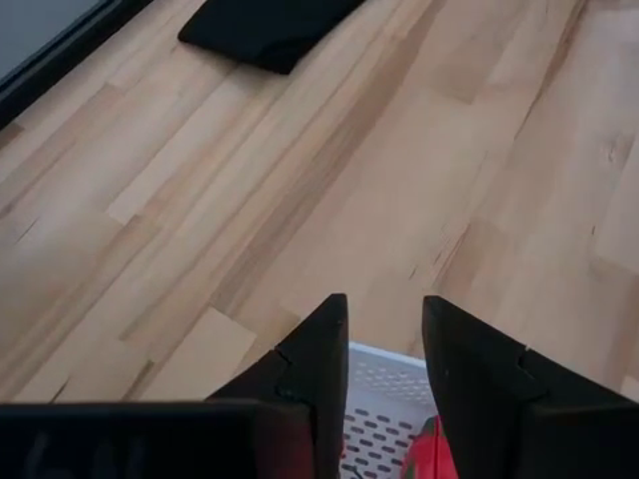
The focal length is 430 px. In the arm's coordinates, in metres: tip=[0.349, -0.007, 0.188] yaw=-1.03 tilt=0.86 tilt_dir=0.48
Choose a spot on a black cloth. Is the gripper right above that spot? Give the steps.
Black cloth: at (261, 32)
Spot straight below the gripper: (343, 418)
Error right in the image ≈ -0.081 m
Error up in the image ≈ 0.327 m
Image right, in the arm's axes = (cos(yaw), sin(yaw)) = (cos(-1.03), sin(-1.03)) = (0.515, -0.857)
Image up, in the arm's axes = (-sin(yaw), cos(yaw)) = (0.857, 0.515)
Move = error right × image right + error up × image up = -0.081 × (0.515, -0.857) + 0.327 × (0.857, 0.515) = (0.239, 0.238) m
Target = tip + move = (0.349, -0.007) + (0.239, 0.238) = (0.588, 0.231) m
Distance to move = √(0.239² + 0.238²) = 0.337 m
Lined up (within 0.02 m)? 0.337 ≥ 0.02, so no
